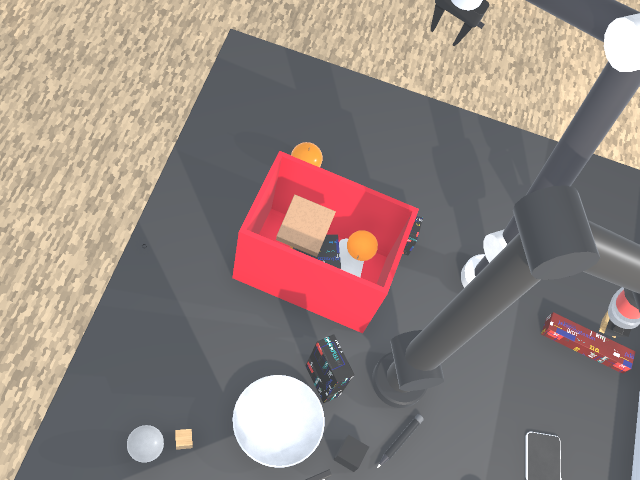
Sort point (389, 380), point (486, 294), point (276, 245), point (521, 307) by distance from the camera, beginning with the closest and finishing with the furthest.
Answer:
point (486, 294), point (276, 245), point (389, 380), point (521, 307)

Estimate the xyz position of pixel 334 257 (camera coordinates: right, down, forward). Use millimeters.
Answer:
(29, 36, 1539)

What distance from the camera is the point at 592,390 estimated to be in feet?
5.334

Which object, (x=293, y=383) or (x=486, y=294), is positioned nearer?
(x=486, y=294)

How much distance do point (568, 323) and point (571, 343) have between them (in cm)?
4.3

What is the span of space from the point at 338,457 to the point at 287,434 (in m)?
0.111

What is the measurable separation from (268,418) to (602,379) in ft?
2.399

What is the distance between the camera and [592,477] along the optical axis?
1.541 m

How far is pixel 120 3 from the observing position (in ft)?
9.100

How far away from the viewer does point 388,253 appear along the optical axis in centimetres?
167.0

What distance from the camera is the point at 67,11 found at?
2.720 meters

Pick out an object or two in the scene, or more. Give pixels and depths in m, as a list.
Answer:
- bowl (278,421): 1.486 m
- ball (145,443): 1.369 m

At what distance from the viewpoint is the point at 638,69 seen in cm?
106.1

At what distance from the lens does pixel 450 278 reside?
1691 mm

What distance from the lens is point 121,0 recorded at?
9.122 feet

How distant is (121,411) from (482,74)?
78.96 inches

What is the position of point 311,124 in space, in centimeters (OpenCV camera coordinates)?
(-2.0, -27.7, 181.6)
